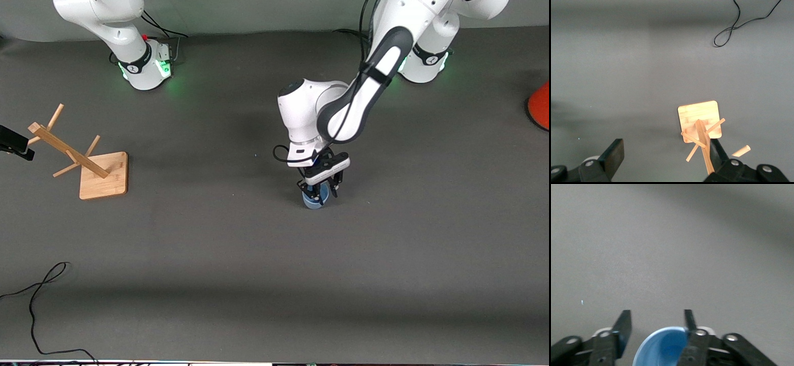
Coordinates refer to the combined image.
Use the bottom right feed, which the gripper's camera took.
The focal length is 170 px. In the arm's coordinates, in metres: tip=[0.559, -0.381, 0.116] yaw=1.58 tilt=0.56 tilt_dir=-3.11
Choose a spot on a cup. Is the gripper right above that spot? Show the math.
Cup: pixel (662, 348)
Spot straight below the gripper: (658, 327)
Gap right in the picture ≈ 0.002 m
Gap up in the picture ≈ -0.019 m
Picture right, in the arm's axes = (cos(yaw), sin(yaw)) = (cos(1.58), sin(1.58)) = (-0.009, 1.000)
Picture up, in the arm's axes = (-sin(yaw), cos(yaw)) = (-1.000, -0.009)
Move = gap right × picture right + gap up × picture up = 0.002 × (-0.009, 1.000) + (-0.019) × (-1.000, -0.009) = (0.019, 0.002) m
New position = tip + move = (0.559, -0.381) + (0.019, 0.002) = (0.578, -0.379) m
Distance to move = √(0.019² + 0.002²) = 0.019 m
Lined up (within 0.02 m)? 0.019 < 0.02, so yes
